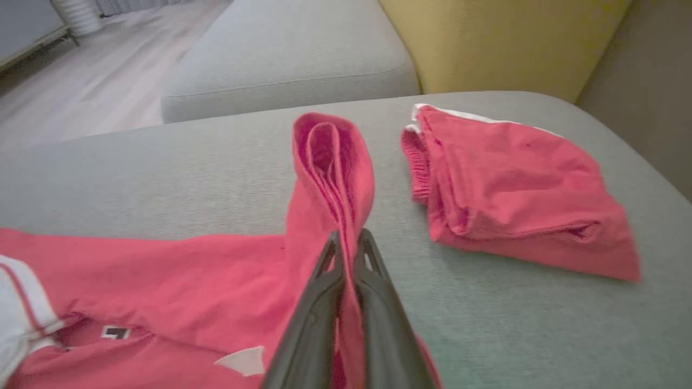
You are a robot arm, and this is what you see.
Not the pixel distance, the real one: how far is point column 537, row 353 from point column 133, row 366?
25.1 cm
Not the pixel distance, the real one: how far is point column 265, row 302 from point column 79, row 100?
201.8 cm
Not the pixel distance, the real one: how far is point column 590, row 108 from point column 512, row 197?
55.1 cm
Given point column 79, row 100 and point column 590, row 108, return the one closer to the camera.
point column 590, row 108
